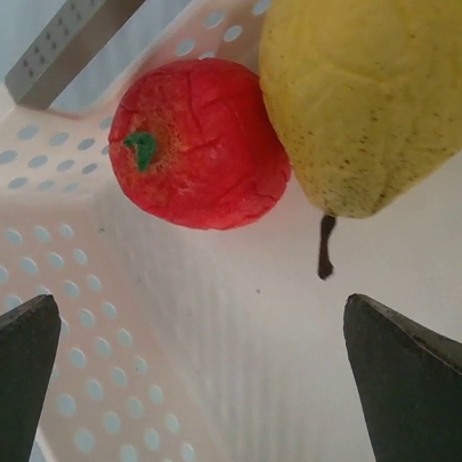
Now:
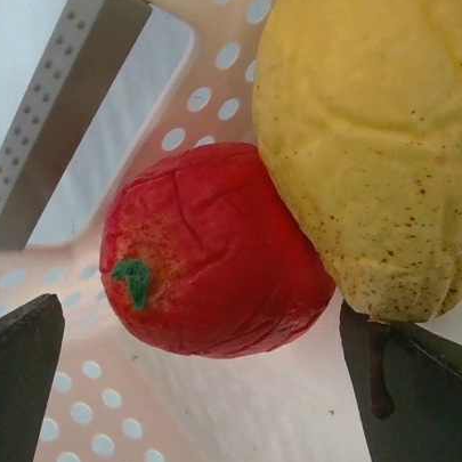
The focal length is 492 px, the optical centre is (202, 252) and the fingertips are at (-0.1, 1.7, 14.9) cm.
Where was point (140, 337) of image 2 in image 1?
[132, 196]
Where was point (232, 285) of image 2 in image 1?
[216, 166]
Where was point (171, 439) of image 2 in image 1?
[123, 297]
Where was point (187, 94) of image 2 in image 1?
[205, 13]
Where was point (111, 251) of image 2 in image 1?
[125, 124]
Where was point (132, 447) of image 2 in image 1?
[93, 296]
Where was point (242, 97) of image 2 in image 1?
[246, 26]
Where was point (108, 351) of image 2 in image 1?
[80, 220]
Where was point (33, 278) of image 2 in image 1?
[45, 136]
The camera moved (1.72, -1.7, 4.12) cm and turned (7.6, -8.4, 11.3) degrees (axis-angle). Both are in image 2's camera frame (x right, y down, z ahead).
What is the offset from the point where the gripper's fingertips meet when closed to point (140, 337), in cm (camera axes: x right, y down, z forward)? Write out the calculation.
In image 1: (132, 196)
Lens distortion: small
Corrected for the turn = (132, 196) rotated by (-7.6, 8.4, -11.3) degrees = (201, 269)
Shift in y = 269 − 337 = -68 px
Pixels from centre = 269 − 252 = 17 px
Depth = (focal length × move down − pixels from centre × move ahead) ÷ shift = (492 × (-1.7) − 17 × 4.12) ÷ (-68) = (-836.4 − 70.04) ÷ (-68) = -906.44 ÷ (-68) = 13.3 cm
Right of the camera = (x − centre x) × depth ÷ focal length = (140 − 202) × 13.3 ÷ 492 = -1.7 cm
Down from the camera = (y − centre y) × depth ÷ focal length = (337 − 252) × 13.3 ÷ 492 = 2.3 cm
From the fingertips = (right, down, depth) − fingertips = (-1.7, 2.3, 13.3) − (-0.1, 1.7, 14.9) = (-1.6, 0.6, -1.6) cm
Between the fingers? yes
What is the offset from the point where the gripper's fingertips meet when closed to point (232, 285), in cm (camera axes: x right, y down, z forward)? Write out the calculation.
In image 1: (216, 166)
Lens distortion: small
Corrected for the turn = (216, 166) rotated by (-7.6, 8.4, -11.3) degrees = (277, 223)
Shift in y = 223 − 285 = -62 px
Pixels from centre = 223 − 252 = -29 px
Depth = (focal length × move down − pixels from centre × move ahead) ÷ shift = (492 × (-1.7) − (-29) × 4.12) ÷ (-62) = (-836.4 − (-119.48)) ÷ (-62) = -716.92 ÷ (-62) = 11.6 cm
Right of the camera = (x − centre x) × depth ÷ focal length = (232 − 202) × 11.6 ÷ 492 = 0.7 cm
Down from the camera = (y − centre y) × depth ÷ focal length = (285 − 252) × 11.6 ÷ 492 = 0.8 cm
From the fingertips = (right, down, depth) − fingertips = (0.7, 0.8, 11.6) − (-0.1, 1.7, 14.9) = (0.8, -0.9, -3.3) cm
Between the fingers? no
